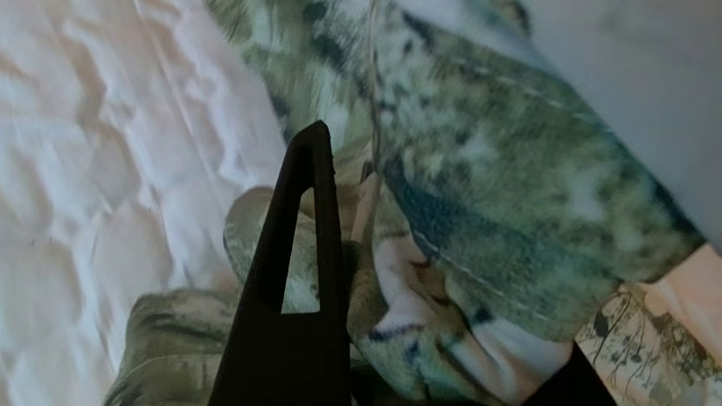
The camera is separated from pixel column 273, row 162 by 0.424 metres.
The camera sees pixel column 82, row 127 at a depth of 0.388 metres.
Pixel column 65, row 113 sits 0.384 metres from the camera.
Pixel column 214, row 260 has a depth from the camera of 0.412 metres.
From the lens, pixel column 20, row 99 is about 0.375 metres away.
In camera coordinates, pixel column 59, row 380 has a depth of 0.374 metres.
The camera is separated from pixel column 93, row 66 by 0.393 metres.
